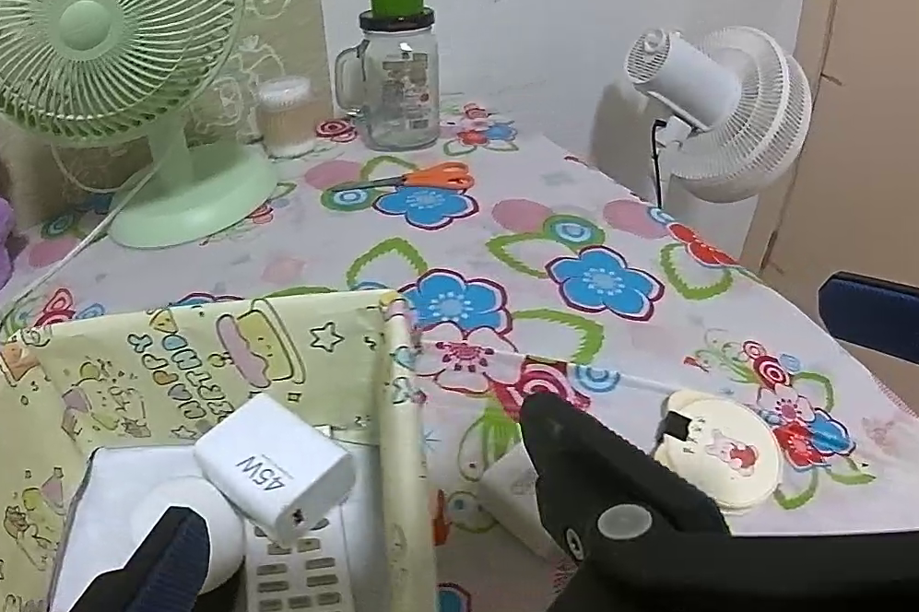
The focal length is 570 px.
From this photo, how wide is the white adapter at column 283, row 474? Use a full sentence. To fit around the white adapter at column 283, row 474, the fingers should spread 6.1 centimeters.
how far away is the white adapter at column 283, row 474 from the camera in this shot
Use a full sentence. The white adapter at column 283, row 474 lies at roughly 21.7 centimeters from the camera.
